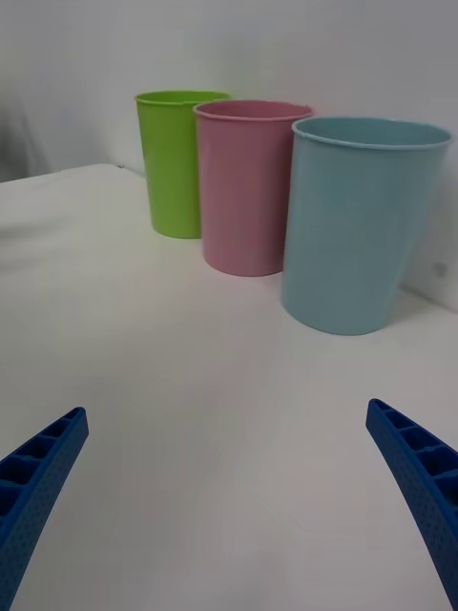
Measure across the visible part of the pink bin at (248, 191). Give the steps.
True size ≈ 26.3 cm
Opposite edges: (254, 100), (254, 276)
Size in pixels = 276 - 100 = 176 px
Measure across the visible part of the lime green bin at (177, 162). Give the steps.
True size ≈ 26.5 cm
Opposite edges: (183, 91), (183, 239)
Size in pixels = 239 - 91 = 148 px
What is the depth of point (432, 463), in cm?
11.0
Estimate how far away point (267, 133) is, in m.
0.444
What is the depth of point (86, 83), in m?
0.990
